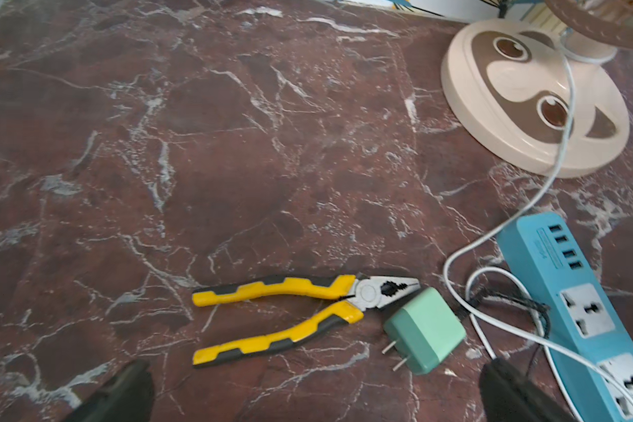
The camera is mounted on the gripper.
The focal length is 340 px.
Input: If the green plug located at (426, 332) were slid right in the camera's view with the gripper held still, would the two get closer?
Output: No.
Input: If the hand sits mid-frame, which side of it, right or left, has more room to spare because of the green plug located at (426, 332)?
Output: Left.
